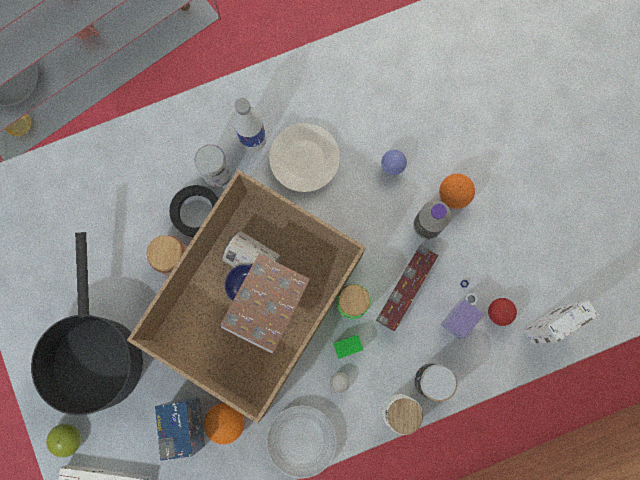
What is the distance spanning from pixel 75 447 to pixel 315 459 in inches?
19.55

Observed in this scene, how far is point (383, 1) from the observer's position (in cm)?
258.7

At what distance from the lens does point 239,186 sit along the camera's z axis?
154.2 cm

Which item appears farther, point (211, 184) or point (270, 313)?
point (211, 184)

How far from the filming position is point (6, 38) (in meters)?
2.105

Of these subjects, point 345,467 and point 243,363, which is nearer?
point 243,363

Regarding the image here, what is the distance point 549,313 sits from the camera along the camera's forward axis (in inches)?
62.19

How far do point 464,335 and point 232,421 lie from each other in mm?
507

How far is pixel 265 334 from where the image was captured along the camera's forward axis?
145.9 centimetres

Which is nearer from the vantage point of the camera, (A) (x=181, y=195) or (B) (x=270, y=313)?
(B) (x=270, y=313)

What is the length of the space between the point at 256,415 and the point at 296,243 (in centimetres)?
38.8

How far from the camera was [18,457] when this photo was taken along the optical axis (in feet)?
7.726

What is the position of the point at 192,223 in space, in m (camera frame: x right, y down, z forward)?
(-0.283, -0.037, 1.637)

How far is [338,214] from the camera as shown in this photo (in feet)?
5.375

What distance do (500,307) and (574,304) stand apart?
0.150m

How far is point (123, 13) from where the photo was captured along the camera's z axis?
7.698ft

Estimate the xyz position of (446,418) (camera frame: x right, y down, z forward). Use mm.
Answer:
(406, 573, 2368)
